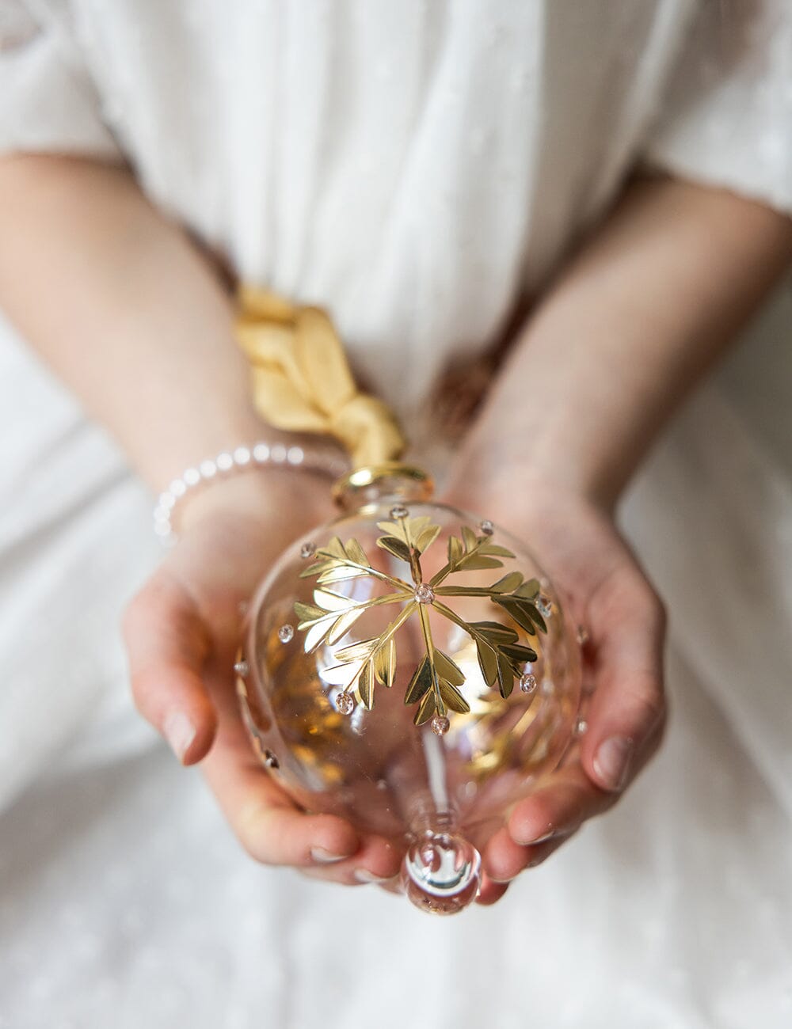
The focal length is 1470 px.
In the real scene, the gold ribbon at column 310, row 377 and the round glass ornament at column 411, row 677 are separated by 129mm, point to point.
The distance from the camera to the round glass ornament is 309mm.
From the viewpoint of this photo, the pearl bracelet is 414mm away.
The gold ribbon at column 310, row 377 measures 30mm across.
The real-world width of the round glass ornament is close to 75mm.
Along the camera's viewing axis, the gold ribbon at column 310, row 377 is 412mm out.
